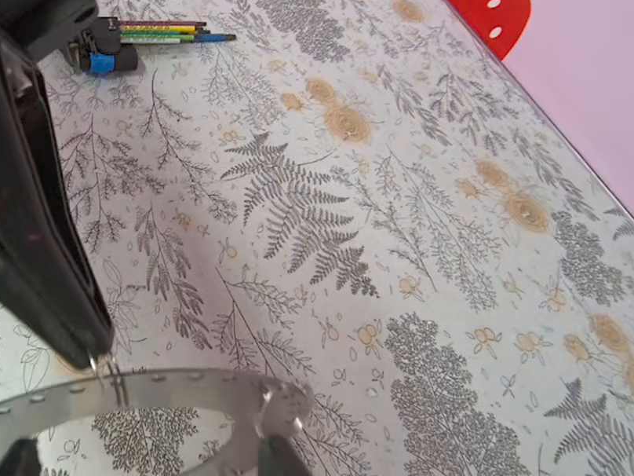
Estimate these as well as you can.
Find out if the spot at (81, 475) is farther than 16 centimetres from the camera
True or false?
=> True
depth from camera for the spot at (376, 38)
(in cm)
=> About 61.0 centimetres
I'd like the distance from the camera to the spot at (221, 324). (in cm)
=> About 36.9 centimetres
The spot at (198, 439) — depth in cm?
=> About 32.7 centimetres
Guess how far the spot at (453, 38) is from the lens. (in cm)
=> About 66.7 centimetres
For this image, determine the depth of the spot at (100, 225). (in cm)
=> About 36.0 centimetres
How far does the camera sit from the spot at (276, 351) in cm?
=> About 37.8 centimetres
